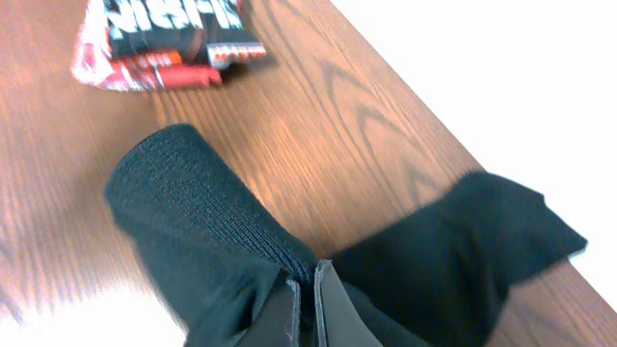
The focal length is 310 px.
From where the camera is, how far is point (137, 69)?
0.379 metres

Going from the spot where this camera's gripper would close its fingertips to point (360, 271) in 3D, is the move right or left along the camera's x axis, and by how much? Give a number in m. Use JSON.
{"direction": "right", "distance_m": 0.061}

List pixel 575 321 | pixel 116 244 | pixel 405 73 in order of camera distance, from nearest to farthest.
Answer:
pixel 116 244 < pixel 575 321 < pixel 405 73

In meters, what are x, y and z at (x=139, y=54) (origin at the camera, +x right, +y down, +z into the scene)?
(-0.188, -0.133, 0.351)

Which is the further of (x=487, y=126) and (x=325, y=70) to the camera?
(x=325, y=70)

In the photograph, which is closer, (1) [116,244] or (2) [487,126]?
(1) [116,244]

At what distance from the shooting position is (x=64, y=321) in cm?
29.0

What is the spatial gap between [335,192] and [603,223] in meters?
0.297

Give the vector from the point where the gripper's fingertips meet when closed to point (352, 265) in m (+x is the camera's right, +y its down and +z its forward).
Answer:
(0.052, 0.069, 0.254)

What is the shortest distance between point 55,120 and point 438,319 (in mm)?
498

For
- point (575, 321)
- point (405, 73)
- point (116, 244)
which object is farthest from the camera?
point (405, 73)

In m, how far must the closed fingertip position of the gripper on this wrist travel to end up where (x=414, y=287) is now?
0.295

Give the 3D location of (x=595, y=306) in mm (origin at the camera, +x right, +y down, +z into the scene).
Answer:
(350, 163, 375)

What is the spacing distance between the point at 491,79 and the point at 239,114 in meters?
0.317

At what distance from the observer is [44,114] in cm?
37.5

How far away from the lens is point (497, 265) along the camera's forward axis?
358mm

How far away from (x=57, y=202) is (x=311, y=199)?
0.279 metres

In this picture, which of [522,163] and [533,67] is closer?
[533,67]

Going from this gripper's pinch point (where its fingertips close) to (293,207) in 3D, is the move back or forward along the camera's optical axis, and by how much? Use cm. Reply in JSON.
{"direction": "forward", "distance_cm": 27.8}

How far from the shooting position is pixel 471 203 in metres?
0.388

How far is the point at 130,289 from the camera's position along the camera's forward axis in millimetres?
309

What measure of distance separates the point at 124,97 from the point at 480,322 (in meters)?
0.503

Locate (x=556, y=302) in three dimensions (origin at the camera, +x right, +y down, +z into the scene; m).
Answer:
(0.301, 0.156, 0.371)

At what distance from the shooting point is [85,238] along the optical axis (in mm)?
323

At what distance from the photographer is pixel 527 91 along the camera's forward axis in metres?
0.346

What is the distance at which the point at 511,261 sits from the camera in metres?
0.358

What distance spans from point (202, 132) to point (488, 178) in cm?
37.5
